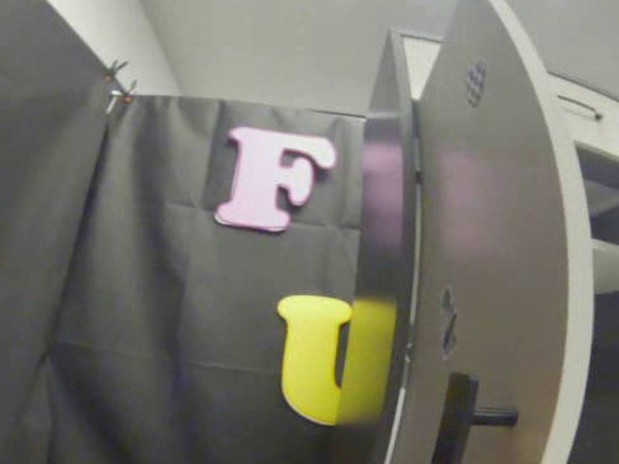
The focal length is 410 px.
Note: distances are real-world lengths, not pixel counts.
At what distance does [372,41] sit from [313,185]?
1.551m

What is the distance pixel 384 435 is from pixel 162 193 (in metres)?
0.802

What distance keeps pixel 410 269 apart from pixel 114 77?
3.681 ft

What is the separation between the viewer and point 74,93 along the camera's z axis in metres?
0.865

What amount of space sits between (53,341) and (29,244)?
0.805 ft

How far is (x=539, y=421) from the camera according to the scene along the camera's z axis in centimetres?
15.2

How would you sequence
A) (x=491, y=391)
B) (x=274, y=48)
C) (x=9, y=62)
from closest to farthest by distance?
(x=491, y=391)
(x=9, y=62)
(x=274, y=48)

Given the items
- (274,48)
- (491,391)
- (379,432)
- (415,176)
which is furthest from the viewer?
(274,48)

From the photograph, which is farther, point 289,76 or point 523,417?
point 289,76

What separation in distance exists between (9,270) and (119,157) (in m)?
0.464

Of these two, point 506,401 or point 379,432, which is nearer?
point 506,401

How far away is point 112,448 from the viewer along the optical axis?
25.26 inches

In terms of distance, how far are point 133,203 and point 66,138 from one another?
255 millimetres

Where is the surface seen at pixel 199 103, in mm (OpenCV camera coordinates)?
(-294, -433, 1094)

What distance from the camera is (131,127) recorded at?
3.319 ft

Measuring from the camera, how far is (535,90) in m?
0.201

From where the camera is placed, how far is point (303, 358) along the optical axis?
820mm

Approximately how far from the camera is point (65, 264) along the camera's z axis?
0.784 meters

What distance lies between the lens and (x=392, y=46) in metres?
0.541

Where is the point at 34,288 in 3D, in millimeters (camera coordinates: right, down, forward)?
(-545, 108, 670)

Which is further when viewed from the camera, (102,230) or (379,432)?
(102,230)

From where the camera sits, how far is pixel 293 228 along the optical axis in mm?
971

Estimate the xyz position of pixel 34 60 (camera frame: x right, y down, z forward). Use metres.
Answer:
(-0.583, -0.494, 0.703)
